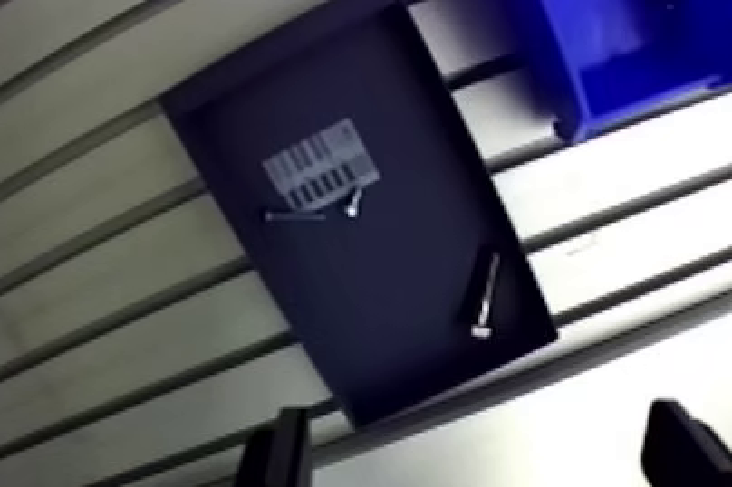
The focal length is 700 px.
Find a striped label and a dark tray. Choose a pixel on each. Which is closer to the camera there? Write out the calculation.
Striped label: pixel (317, 165), depth ≈ 35.0 cm
Dark tray: pixel (392, 359), depth ≈ 39.6 cm
Compare the depths: 35.0 < 39.6
Answer: striped label
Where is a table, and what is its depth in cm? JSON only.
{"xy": [716, 232], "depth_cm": 37.1}
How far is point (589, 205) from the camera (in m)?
0.365
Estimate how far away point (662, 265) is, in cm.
38.0
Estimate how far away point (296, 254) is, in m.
0.370
